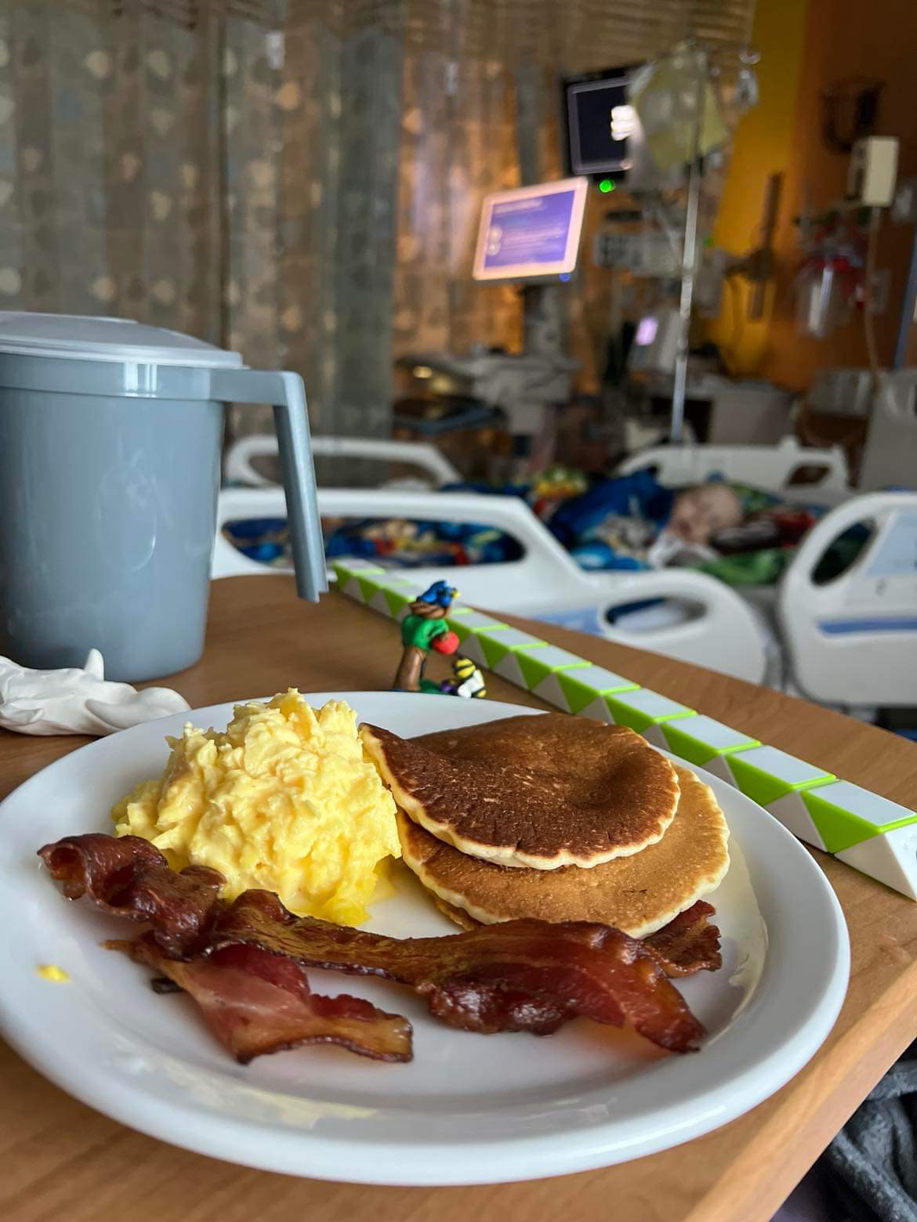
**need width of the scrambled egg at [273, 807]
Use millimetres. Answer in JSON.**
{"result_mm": 78}

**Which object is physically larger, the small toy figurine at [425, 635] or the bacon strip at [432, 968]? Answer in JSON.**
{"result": "bacon strip"}

